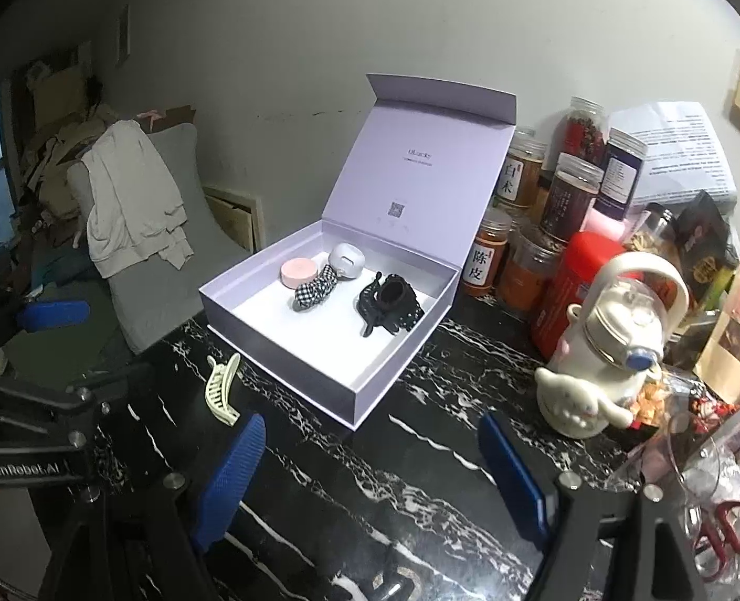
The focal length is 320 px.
### Which object, the white cartoon flask located at (610, 362) or the open lavender box located at (279, 362), has more distance to the camera? Tell me briefly.
The open lavender box, I'd say.

### Tell me the distance between the camera and the spot at (371, 474). Tell me briefly.
Roughly 24.4 centimetres.

### Find the depth of the spot at (291, 584). Tell me briefly.
Looks like 16.3 centimetres.

### depth from camera for the spot at (316, 573)
Tell me briefly.
Close to 17.3 centimetres.

### How far away does the spot at (101, 297) sit from the point where this was shot? Answer in a sentence.
It's roughly 76.2 centimetres from the lens.

### How much more remote from the camera is the spot at (120, 335) than the spot at (180, 348)? Tell me briefly.
Just about 54.1 centimetres.

### Quick one: depth of the spot at (584, 177)? Tell me briefly.
About 29.1 centimetres from the camera.

### Next, the distance between the open lavender box located at (279, 362) and the white cartoon flask located at (610, 362). Tell me briefly.
Around 29.1 centimetres, point to point.

